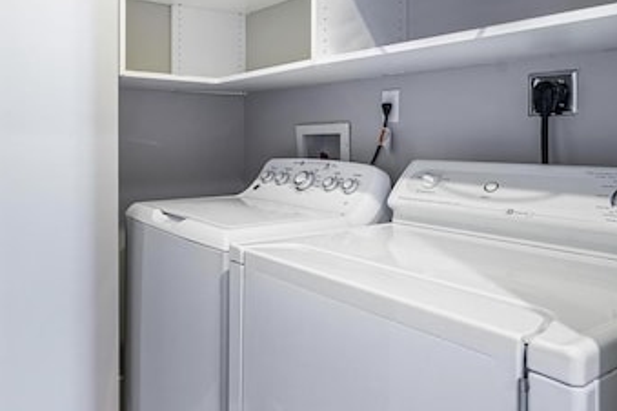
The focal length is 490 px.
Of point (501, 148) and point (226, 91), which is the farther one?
point (226, 91)

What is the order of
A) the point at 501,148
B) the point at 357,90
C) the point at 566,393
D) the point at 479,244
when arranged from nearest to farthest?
the point at 566,393 → the point at 479,244 → the point at 501,148 → the point at 357,90

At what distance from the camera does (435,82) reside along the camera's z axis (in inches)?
66.4

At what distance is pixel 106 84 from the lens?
1.60 meters

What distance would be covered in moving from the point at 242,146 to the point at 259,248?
1350 mm

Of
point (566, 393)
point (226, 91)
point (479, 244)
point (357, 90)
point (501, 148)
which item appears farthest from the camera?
point (226, 91)

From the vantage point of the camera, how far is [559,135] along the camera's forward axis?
4.80ft

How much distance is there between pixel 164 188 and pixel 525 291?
1.62 metres

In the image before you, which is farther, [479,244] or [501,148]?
[501,148]

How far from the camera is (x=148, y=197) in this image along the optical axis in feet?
7.07

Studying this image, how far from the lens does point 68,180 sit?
1555 mm

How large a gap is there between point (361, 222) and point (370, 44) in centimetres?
58

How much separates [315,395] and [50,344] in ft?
3.39

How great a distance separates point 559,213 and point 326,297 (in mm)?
596

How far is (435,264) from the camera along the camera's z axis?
111 cm

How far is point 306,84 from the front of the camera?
80.7 inches

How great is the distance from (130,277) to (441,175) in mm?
1092

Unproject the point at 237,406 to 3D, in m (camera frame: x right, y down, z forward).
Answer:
(-0.18, 0.47, 1.24)

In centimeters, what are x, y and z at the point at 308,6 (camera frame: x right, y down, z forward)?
(-1, -84, 203)

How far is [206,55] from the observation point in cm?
224

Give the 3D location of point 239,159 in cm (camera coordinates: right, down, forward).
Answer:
(-36, -24, 247)

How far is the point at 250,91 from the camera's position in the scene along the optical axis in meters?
2.35

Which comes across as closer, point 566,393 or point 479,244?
point 566,393
